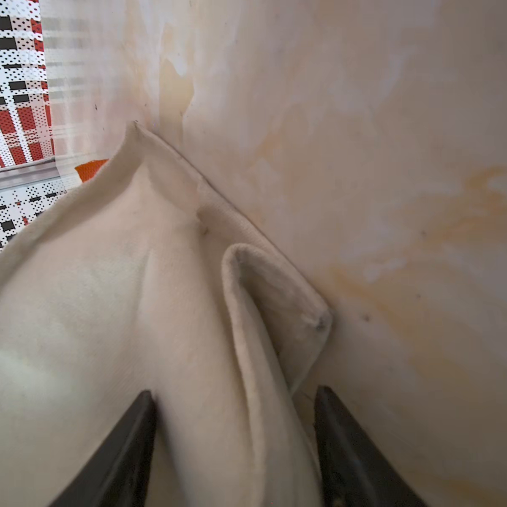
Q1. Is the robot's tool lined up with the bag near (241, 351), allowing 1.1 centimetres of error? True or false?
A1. False

